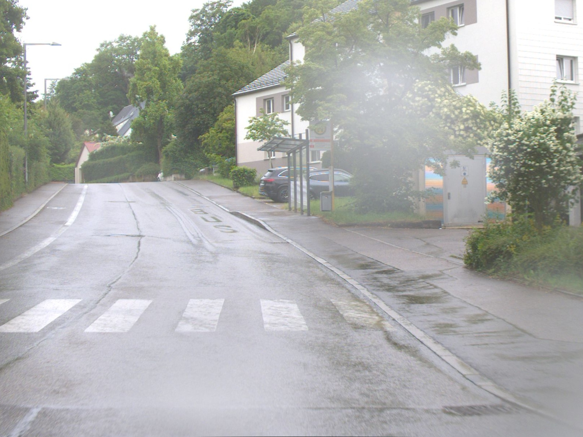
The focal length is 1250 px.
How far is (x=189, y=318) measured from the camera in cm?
1503

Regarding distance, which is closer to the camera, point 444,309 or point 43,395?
point 43,395

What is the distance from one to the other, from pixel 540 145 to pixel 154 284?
6.37 m

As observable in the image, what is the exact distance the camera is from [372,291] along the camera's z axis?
18.4m

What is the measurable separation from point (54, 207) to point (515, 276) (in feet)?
107

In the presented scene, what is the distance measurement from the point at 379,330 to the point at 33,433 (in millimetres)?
6524

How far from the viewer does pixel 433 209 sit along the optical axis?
139 ft

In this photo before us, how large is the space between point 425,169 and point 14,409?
3524 centimetres

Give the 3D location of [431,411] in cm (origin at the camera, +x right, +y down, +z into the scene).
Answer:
(100, 137, 891)

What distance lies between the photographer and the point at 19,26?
40.9m

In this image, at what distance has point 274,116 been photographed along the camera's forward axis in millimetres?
79247

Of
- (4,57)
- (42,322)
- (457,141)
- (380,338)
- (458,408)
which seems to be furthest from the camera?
(457,141)

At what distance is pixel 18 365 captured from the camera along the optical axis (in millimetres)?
11173

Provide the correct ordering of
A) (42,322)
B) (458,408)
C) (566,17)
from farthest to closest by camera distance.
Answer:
(566,17), (42,322), (458,408)

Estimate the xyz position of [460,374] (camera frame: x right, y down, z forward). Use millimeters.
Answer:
(1406, 1289, 10362)

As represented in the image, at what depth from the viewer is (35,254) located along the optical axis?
26614mm

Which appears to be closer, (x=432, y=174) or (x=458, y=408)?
(x=458, y=408)

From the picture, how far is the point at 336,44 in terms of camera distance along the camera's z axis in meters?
39.0

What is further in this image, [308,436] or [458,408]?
[458,408]

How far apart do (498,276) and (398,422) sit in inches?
464

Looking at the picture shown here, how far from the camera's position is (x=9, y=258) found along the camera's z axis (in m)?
25.4

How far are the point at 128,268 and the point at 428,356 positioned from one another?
1191 centimetres

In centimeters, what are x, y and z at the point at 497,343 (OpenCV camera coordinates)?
(204, 123, 1234)
